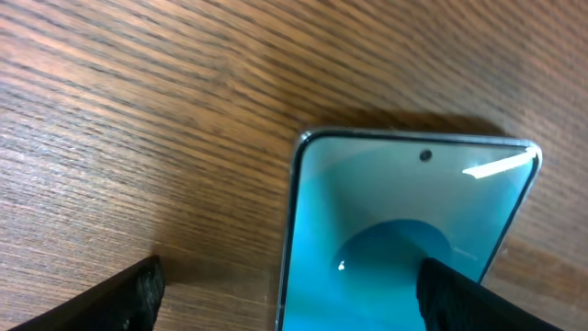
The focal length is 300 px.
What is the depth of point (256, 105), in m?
0.08
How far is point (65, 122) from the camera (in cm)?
7.4
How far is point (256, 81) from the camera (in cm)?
7.4
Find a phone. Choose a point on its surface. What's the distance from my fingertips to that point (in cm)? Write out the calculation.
Where the fingertips would meet: pixel (291, 272), depth ≈ 9.5 cm
Phone: pixel (405, 197), depth ≈ 8.5 cm
Forward = object depth - fingertip depth = 8.5 - 9.5 = -1.0 cm
Right of the fingertips ≈ 3.2 cm
Down from the fingertips ≈ -2.5 cm
Total distance = √(forward² + right² + down²) = √((-1.0)² + 3.2² + (-2.5)²) = 4.2 cm
